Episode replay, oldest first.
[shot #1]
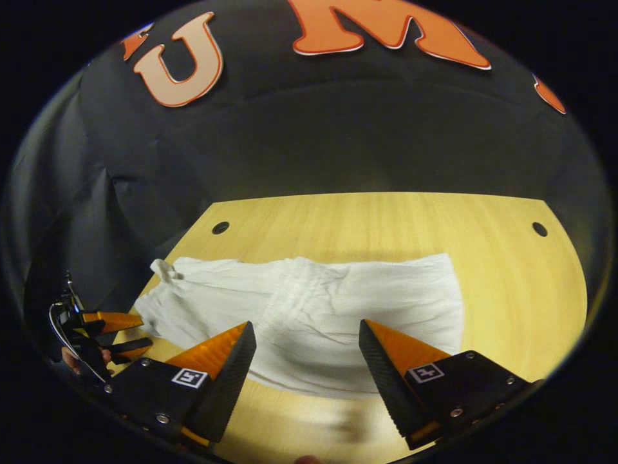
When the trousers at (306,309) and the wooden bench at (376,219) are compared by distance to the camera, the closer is the trousers.
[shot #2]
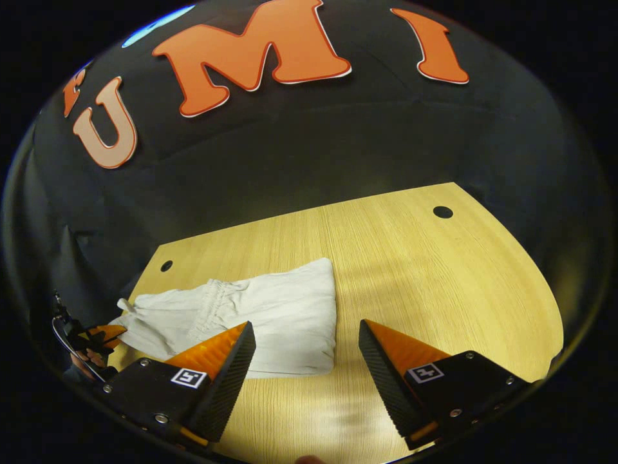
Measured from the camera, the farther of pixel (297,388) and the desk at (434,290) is the desk at (434,290).
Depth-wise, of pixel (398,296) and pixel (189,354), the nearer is pixel (189,354).
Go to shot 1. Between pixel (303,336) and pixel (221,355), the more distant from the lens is pixel (303,336).
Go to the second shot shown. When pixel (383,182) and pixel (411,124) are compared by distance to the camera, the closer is pixel (411,124).
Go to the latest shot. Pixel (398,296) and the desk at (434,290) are 7.2 centimeters apart.
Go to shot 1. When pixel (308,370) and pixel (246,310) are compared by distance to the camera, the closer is pixel (308,370).
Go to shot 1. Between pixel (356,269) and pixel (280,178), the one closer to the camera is pixel (356,269).
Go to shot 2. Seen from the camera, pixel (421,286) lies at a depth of 33.1 centimeters.
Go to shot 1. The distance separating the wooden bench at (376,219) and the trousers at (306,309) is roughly 28.1 centimeters.
